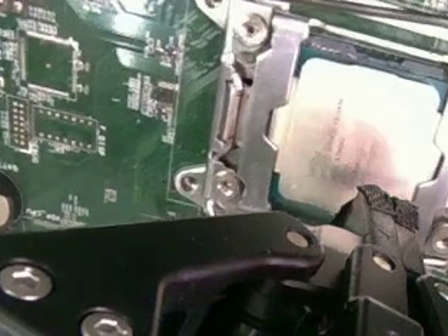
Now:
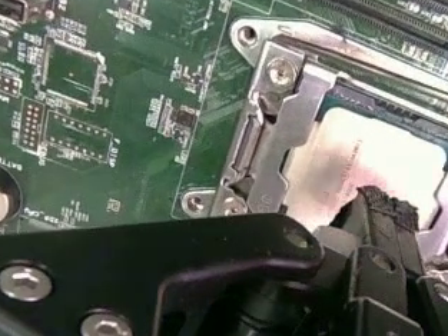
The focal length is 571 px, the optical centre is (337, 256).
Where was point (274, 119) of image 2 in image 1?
[251, 81]
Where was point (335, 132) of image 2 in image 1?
[316, 85]
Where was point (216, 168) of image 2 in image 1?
[204, 142]
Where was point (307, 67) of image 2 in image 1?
[276, 20]
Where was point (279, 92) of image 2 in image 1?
[252, 50]
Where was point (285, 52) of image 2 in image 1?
[252, 7]
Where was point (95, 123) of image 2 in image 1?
[79, 112]
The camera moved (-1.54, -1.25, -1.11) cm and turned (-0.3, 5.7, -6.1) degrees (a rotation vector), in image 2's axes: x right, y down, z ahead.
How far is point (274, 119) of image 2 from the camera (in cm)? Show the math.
Same point in image 1: (251, 81)
Lens distortion: small
Without the rotation = (251, 81) rotated by (0.3, -5.7, 6.1) degrees = (212, 63)
Disparity in x = 212 − 274 = -62 px
Pixels from centre = 212 − 337 = -125 px
Depth = (focal length × move right − pixels from centre × move ahead) ÷ disparity = (571 × (-1.54) − (-125) × (-1.11)) ÷ (-62) = (-879.34 − 138.75) ÷ (-62) = -1018.09 ÷ (-62) = 16.4 cm
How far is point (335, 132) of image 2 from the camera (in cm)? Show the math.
Same point in image 1: (316, 85)
Lens distortion: small
Without the rotation = (316, 85) rotated by (0.3, -5.7, 6.1) degrees = (277, 76)
Disparity in x = 277 − 335 = -58 px
Pixels from centre = 277 − 337 = -60 px
Depth = (focal length × move right − pixels from centre × move ahead) ÷ disparity = (571 × (-1.54) − (-60) × (-1.11)) ÷ (-58) = (-879.34 − 66.6) ÷ (-58) = -945.94 ÷ (-58) = 16.3 cm
